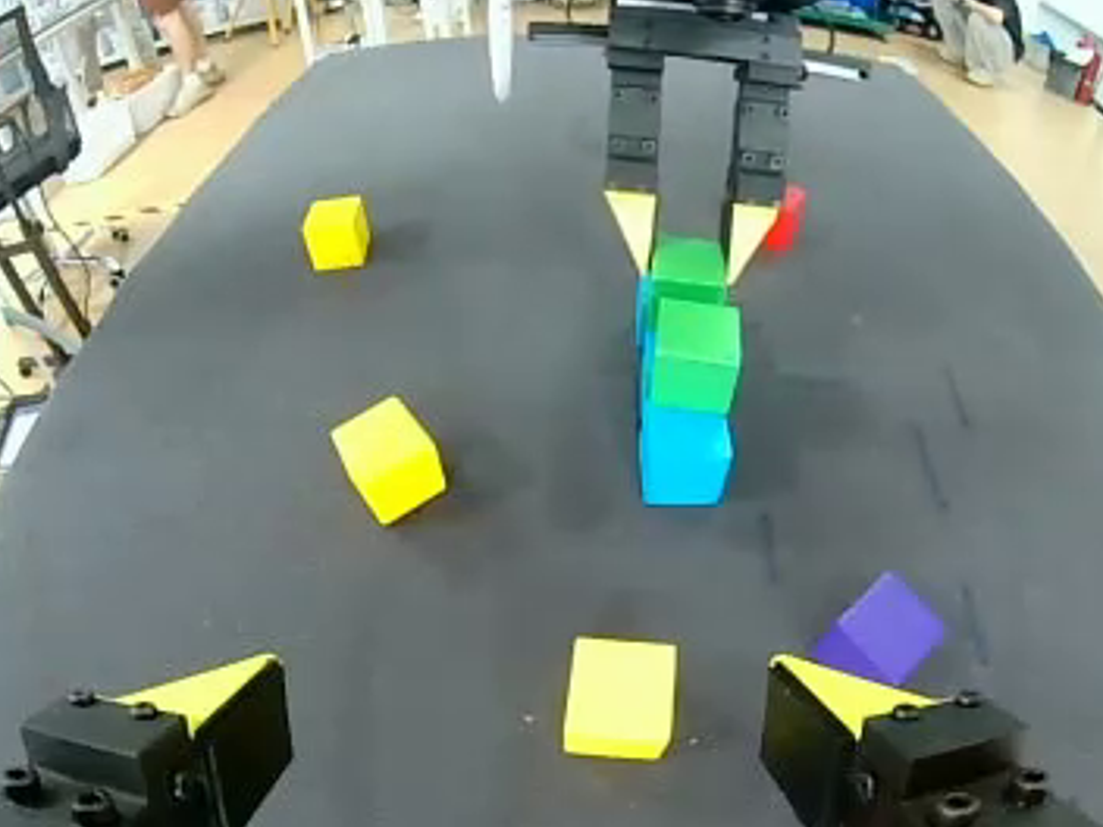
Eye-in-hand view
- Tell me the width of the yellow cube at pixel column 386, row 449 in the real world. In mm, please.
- Something like 33 mm.
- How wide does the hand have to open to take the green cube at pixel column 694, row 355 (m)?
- The green cube at pixel column 694, row 355: about 0.032 m.
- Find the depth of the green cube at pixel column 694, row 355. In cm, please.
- The green cube at pixel column 694, row 355 sits about 22.3 cm away.
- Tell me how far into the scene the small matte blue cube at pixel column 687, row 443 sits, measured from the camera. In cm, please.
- Its depth is about 23.5 cm.
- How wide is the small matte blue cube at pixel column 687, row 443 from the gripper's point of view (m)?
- I'd put it at 0.033 m.
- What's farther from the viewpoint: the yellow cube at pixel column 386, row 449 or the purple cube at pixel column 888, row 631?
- The yellow cube is more distant.
